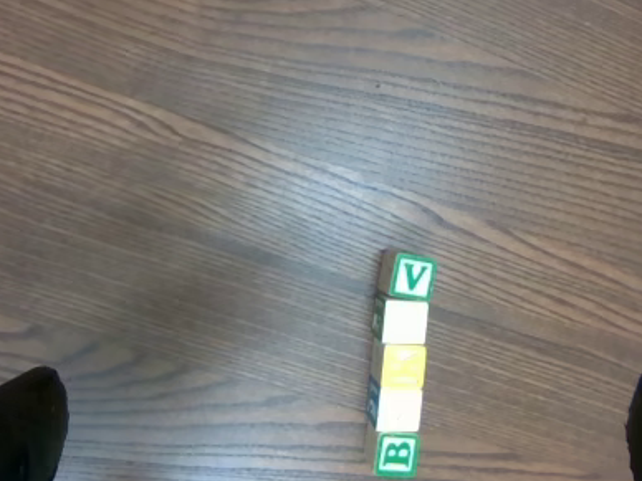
Am I, at my fingertips, closer than 39 cm to the small wooden block at (401, 316)?
Answer:
yes
